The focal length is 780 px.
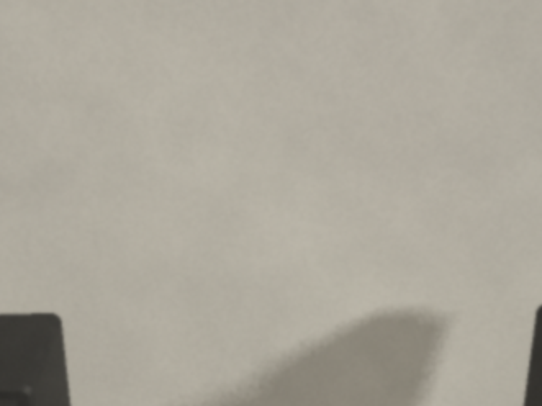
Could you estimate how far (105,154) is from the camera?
0.106 m

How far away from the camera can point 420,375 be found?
128 millimetres

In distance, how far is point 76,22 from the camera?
97mm

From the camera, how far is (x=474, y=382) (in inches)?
5.08

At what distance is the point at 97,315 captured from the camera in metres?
0.121

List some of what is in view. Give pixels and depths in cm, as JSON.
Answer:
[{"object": "box", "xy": [248, 126], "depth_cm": 10.5}]

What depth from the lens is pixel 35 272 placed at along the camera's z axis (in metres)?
0.116

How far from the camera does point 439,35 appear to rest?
0.324 feet

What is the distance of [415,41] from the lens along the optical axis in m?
0.099
